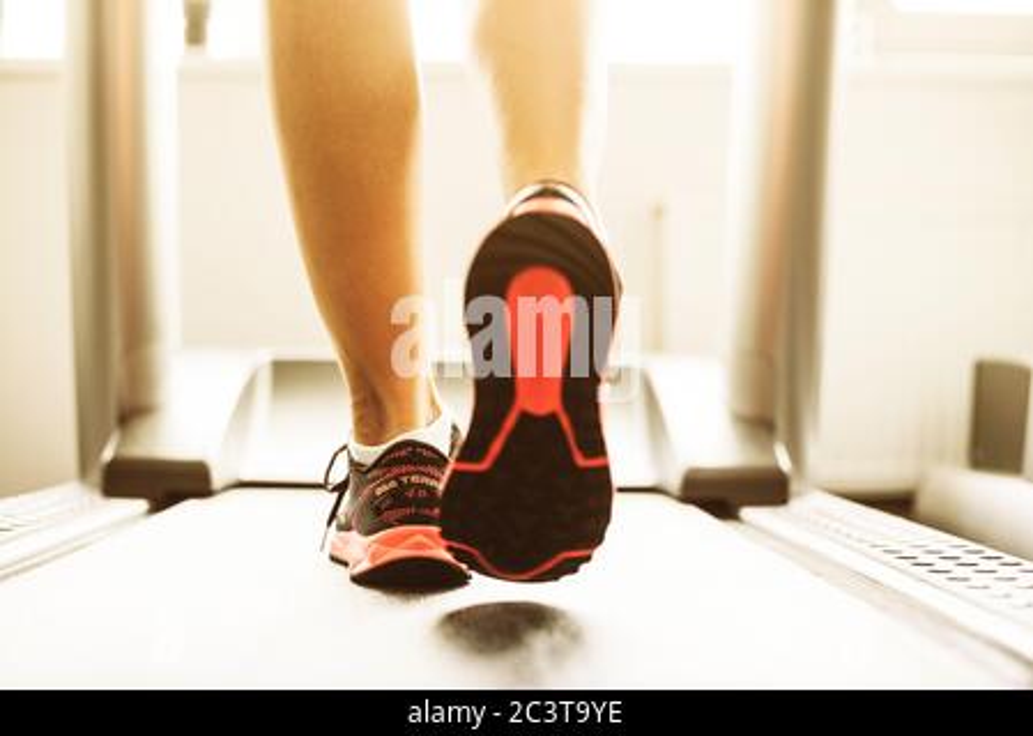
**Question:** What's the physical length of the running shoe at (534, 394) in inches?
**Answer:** Best guess, 10.2 inches.

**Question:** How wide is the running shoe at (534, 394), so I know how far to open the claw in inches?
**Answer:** Roughly 3.2 inches.

